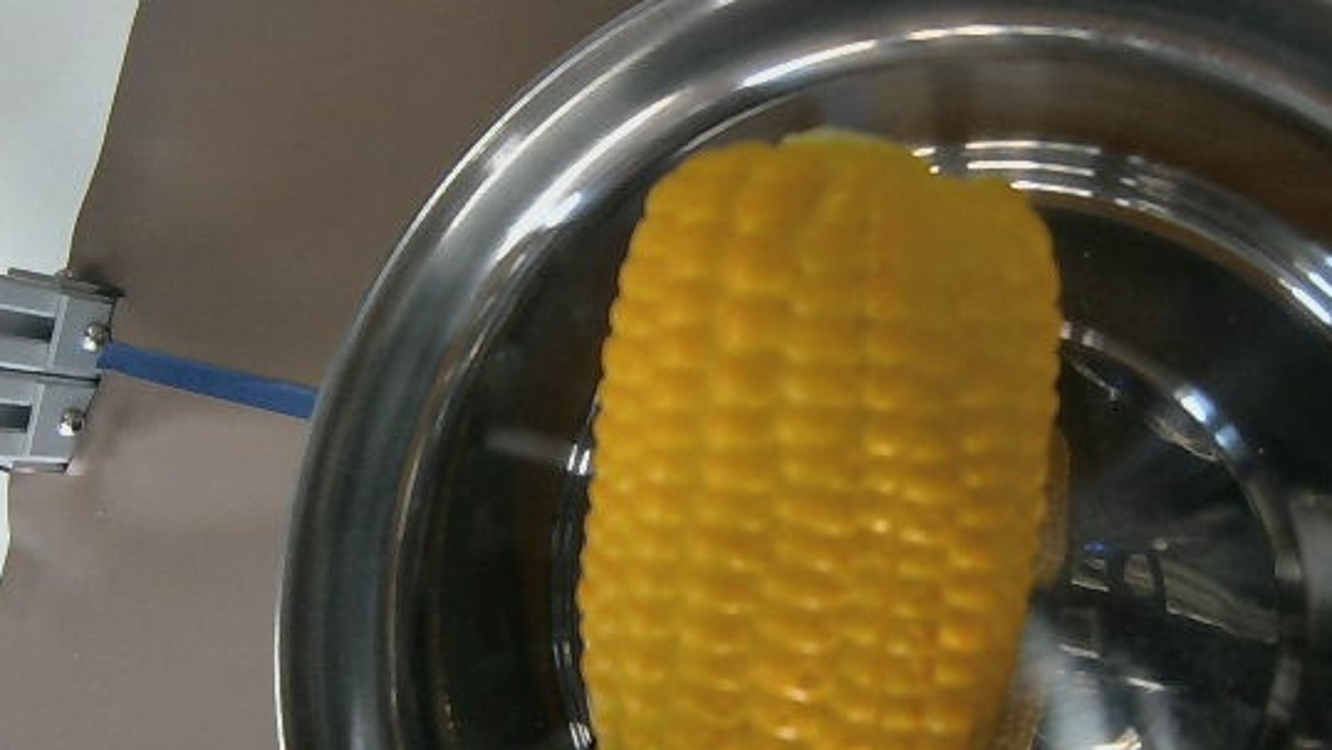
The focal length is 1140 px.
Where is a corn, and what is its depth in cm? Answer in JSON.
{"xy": [820, 466], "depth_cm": 11.9}
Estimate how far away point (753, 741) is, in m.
0.119
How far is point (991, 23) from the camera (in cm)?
20.1
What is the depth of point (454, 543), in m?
0.239
